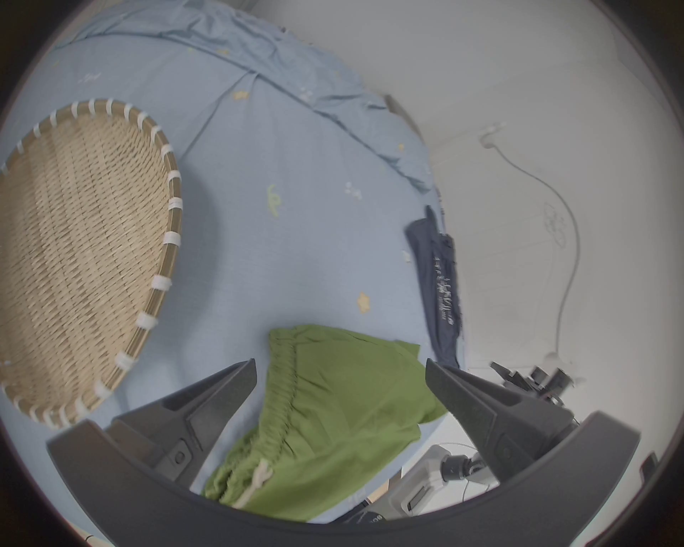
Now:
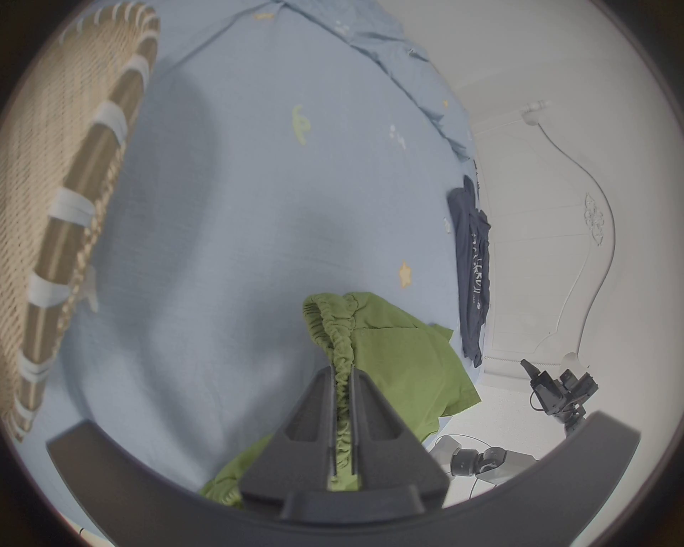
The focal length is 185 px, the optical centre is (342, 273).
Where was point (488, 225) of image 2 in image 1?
[452, 248]
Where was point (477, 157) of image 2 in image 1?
[440, 185]
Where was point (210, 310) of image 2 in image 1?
[222, 334]
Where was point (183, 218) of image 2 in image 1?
[202, 276]
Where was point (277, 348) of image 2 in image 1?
[266, 359]
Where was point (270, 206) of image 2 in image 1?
[257, 265]
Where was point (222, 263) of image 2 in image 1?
[229, 304]
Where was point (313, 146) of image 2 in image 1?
[284, 216]
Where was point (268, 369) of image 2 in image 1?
[261, 374]
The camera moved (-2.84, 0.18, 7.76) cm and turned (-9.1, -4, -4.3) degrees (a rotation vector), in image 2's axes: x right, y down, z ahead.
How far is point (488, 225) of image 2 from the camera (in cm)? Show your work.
In image 1: (452, 248)
Lens distortion: too large to triangulate
Depth: about 54.9 cm
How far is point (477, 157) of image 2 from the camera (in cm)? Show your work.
In image 1: (440, 185)
Lens distortion: too large to triangulate
Depth: about 78.3 cm
